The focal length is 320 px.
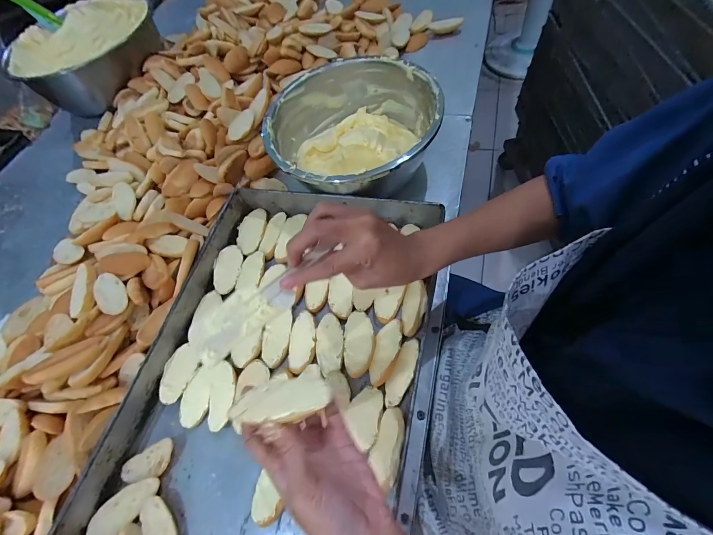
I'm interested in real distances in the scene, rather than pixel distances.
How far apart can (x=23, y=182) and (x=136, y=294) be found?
23.85 inches

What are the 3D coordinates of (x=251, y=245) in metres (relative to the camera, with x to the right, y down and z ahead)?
(-0.182, -0.038, 0.563)

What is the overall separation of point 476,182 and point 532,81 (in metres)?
0.40

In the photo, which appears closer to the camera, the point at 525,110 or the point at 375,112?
the point at 375,112

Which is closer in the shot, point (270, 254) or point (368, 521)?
point (368, 521)

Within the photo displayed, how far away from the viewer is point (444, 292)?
0.47m

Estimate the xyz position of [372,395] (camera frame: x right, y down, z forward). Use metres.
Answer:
(0.020, 0.167, 0.421)

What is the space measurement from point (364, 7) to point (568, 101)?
58.1 cm

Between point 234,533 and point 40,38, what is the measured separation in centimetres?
115.7

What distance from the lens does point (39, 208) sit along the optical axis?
27.81 inches

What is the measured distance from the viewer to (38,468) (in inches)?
15.40

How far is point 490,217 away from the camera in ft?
1.17

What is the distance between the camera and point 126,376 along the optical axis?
18.01 inches

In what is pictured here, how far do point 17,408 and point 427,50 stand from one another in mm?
1010

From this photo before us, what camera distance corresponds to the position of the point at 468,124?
2.086ft

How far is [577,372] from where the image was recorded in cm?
19.7

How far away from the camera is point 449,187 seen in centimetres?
57.4

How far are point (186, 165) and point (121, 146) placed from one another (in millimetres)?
233

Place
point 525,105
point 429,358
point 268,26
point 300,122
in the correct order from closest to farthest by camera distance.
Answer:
point 429,358 → point 300,122 → point 268,26 → point 525,105

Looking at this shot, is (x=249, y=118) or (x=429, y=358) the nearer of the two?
(x=429, y=358)

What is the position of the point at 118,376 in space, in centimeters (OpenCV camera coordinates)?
(-34.0, 15.6, 46.3)

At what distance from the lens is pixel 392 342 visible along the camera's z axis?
43.6 centimetres

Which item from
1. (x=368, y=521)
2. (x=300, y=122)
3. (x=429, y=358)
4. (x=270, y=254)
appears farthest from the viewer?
(x=300, y=122)
